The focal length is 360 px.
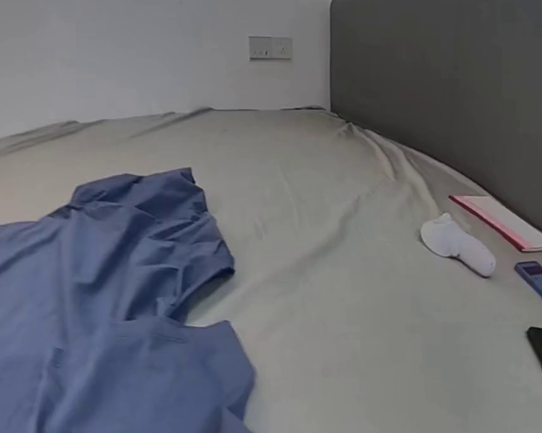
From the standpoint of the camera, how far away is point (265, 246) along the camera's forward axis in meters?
0.471

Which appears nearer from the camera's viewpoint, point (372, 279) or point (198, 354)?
point (198, 354)

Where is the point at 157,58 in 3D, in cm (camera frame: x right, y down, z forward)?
(-39.1, -64.3, 132.0)

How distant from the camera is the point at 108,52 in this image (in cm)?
124.7

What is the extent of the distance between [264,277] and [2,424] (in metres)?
0.309

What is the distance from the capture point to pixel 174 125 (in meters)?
1.149

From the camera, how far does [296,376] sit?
0.285 metres

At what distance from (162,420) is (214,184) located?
489 millimetres

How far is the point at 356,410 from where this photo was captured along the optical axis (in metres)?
0.260

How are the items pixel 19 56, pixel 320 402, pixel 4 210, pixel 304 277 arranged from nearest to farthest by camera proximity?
pixel 320 402, pixel 304 277, pixel 4 210, pixel 19 56

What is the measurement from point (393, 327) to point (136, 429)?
0.270 meters

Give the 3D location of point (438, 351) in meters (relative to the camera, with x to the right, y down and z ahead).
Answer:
(0.177, 0.120, 0.333)

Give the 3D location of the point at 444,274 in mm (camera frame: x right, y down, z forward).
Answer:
(238, 62, 465)

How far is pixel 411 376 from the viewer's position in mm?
300

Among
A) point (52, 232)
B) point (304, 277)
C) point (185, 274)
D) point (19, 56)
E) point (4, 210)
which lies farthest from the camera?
point (19, 56)

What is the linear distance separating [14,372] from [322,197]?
21.25 inches

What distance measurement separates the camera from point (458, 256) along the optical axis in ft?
1.672

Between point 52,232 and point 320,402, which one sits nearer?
point 320,402

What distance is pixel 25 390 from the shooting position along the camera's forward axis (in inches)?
8.77

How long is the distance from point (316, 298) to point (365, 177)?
18.10 inches

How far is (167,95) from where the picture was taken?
54.81 inches

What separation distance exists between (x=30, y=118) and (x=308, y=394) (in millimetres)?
1483

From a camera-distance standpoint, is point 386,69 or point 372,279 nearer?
point 372,279
